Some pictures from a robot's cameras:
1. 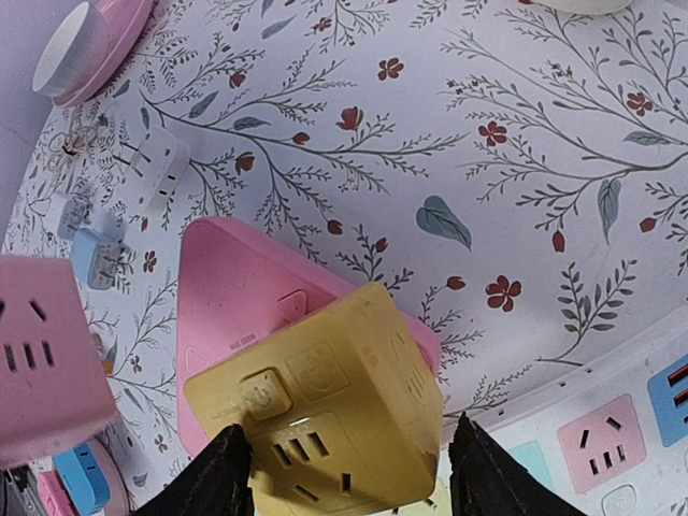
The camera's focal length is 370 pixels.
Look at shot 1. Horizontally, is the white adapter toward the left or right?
left
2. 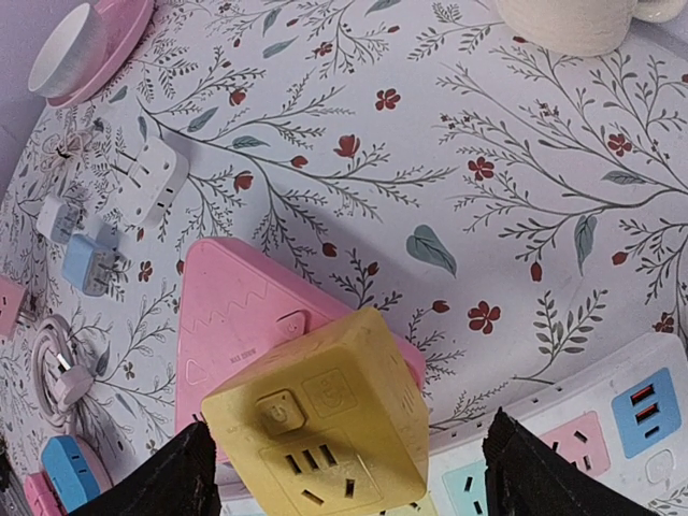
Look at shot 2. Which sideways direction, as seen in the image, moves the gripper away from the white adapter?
right
